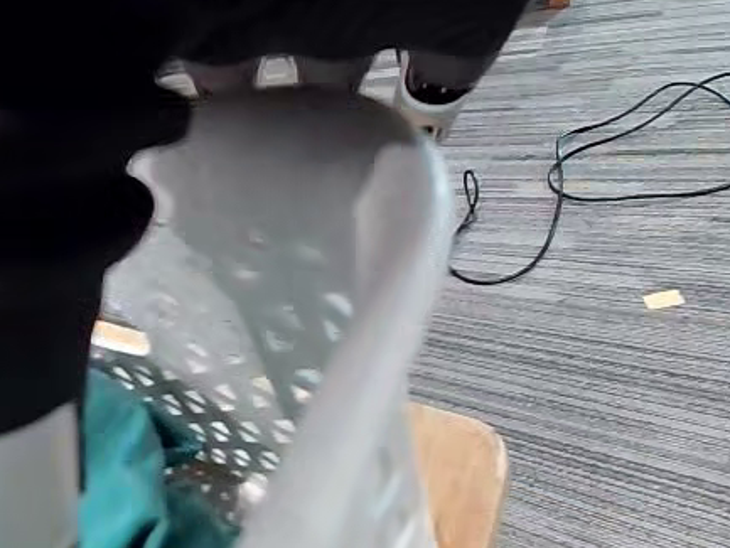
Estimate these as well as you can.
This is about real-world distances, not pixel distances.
Compute the norm of the vector from pixel (349,279) to pixel (486,32). Use a full sentence. The vector from pixel (349,279) to pixel (486,32) has a length of 50 mm.
How much farther into the scene does pixel (211,292) lie than pixel (385,505)? Use a full sentence. Depth-wise, pixel (211,292) exceeds pixel (385,505) by 47 mm.
Work out which of pixel (76,393) and pixel (380,263) is closer to the camera. Use a full sentence. Between pixel (380,263) and pixel (76,393), the nearer to the camera turns out to be pixel (76,393).
